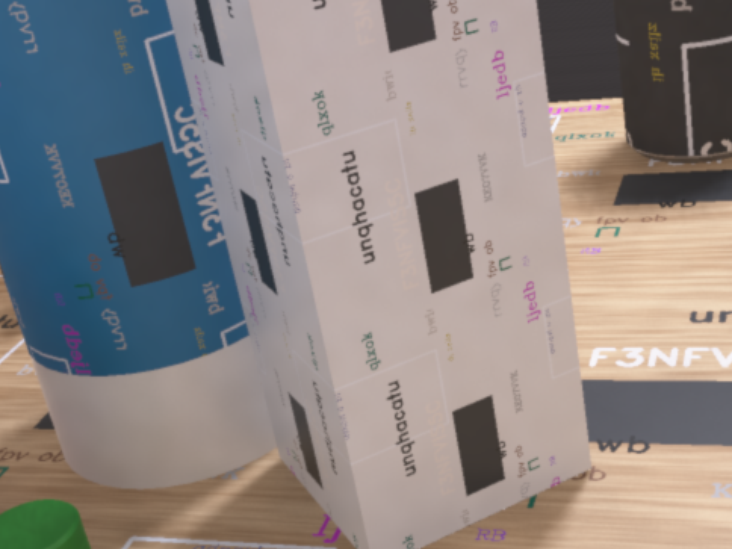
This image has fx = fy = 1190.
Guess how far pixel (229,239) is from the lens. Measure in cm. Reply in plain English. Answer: It's about 33.3 cm away.
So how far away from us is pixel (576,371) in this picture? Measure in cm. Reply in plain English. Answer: I'd say 31.8 cm.
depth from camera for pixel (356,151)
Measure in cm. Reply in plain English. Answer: It's about 27.0 cm away.
